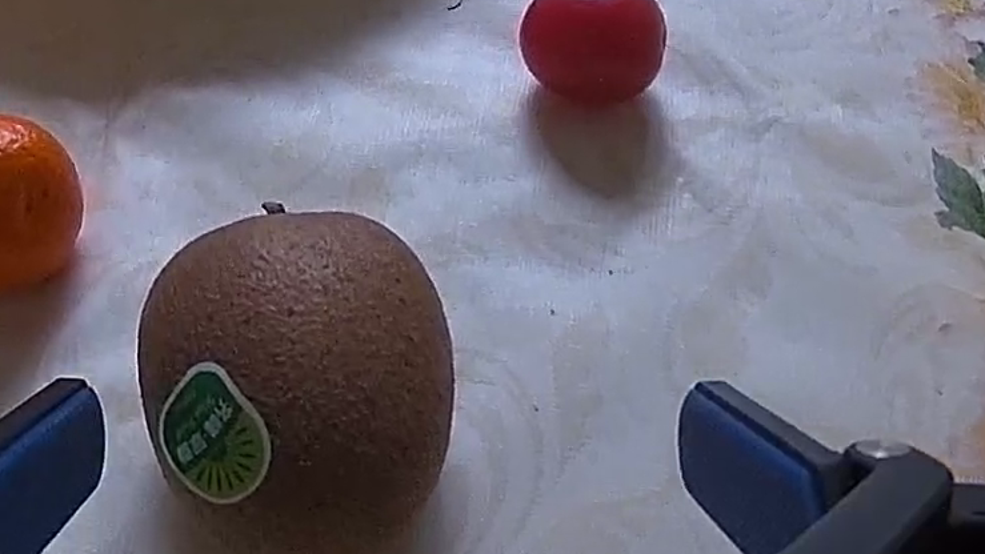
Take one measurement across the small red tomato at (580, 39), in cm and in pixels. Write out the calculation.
True size ≈ 3.3 cm
Edges: (519, 39), (665, 39)
Apparent size = 665 - 519 = 146 px
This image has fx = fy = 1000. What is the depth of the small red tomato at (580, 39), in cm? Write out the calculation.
Depth = focal length * true size / apparent size = 1000 * 3.3 / 146 = 22.6 cm
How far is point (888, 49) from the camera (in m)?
0.230
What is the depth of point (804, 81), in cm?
22.6
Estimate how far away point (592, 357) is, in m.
0.184
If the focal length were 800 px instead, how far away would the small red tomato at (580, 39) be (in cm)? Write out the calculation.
Depth = focal length * true size / apparent size = 800 * 3.3 / 146 = 18.1 cm
